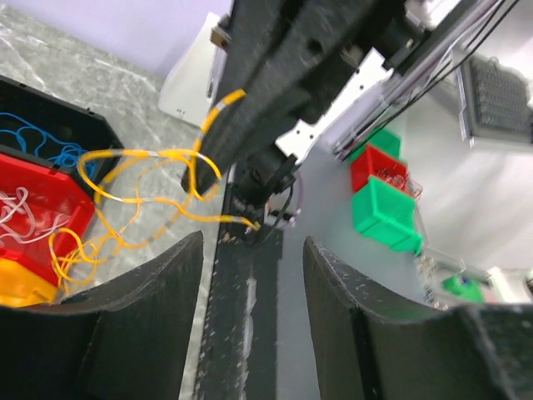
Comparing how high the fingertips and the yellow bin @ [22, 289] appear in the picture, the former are higher.
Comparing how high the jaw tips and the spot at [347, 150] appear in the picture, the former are lower.
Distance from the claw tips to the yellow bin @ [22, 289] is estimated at 0.323 metres.
